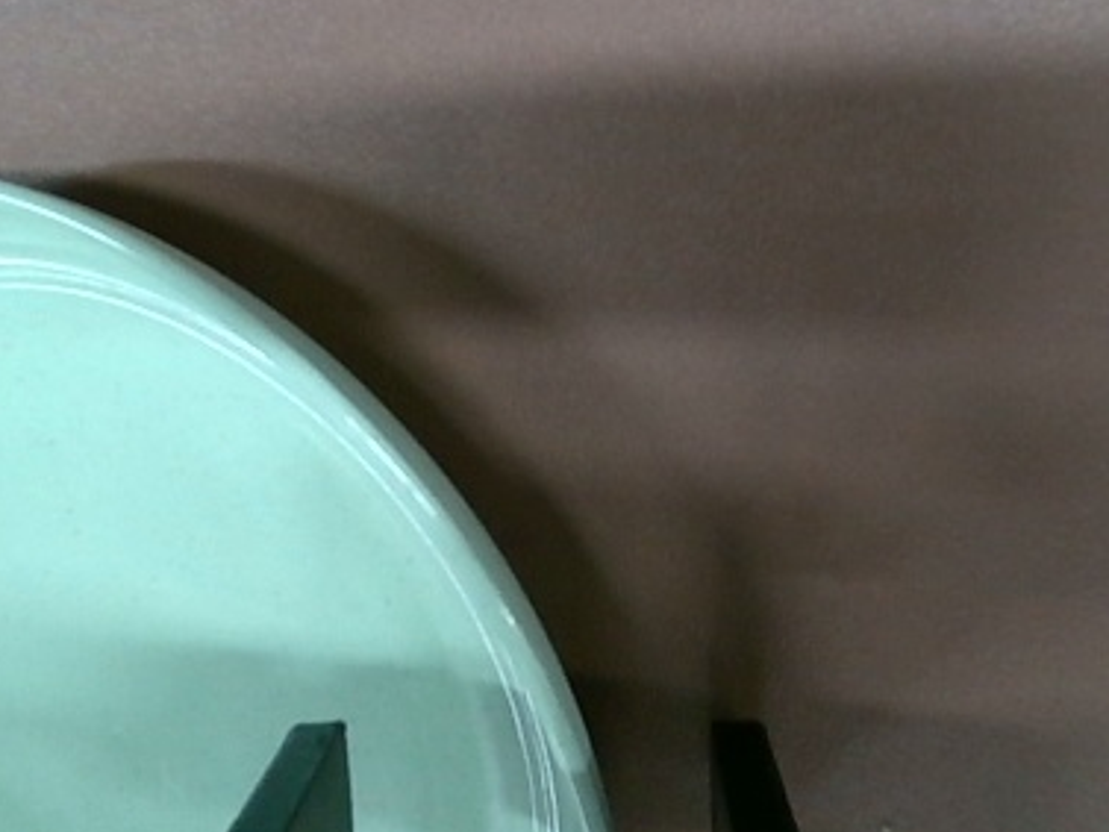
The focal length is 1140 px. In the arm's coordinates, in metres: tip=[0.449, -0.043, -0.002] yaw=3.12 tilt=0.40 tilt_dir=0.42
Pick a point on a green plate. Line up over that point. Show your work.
Green plate: at (7, 536)
Where the gripper would land: (525, 777)
Gap right in the image ≈ -0.092 m
Gap up in the image ≈ 0.025 m
Image right, in the arm's axes = (cos(yaw), sin(yaw)) = (cos(3.12), sin(3.12)) = (-1.000, 0.022)
Image up, in the arm's axes = (-sin(yaw), cos(yaw)) = (-0.022, -1.000)
Move = gap right × image right + gap up × image up = -0.092 × (-1.000, 0.022) + 0.025 × (-0.022, -1.000) = (0.091, -0.027) m
Target = tip + move = (0.449, -0.043) + (0.091, -0.027) = (0.540, -0.070) m
Distance to move = √(0.091² + (-0.027)²) = 0.095 m
Lined up to begin with (within 0.02 m)? 0.095 ≥ 0.02, so no
